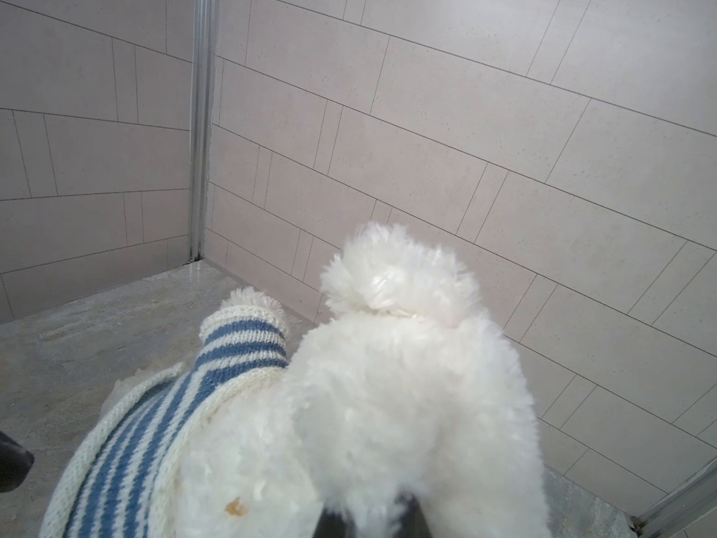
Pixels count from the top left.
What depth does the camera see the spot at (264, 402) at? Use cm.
11.7

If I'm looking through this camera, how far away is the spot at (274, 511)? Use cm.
9.2

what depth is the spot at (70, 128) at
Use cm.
57.8

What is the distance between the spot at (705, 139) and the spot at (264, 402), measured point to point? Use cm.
63.0

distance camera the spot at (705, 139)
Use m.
0.423

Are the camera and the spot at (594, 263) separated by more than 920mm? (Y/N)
N.

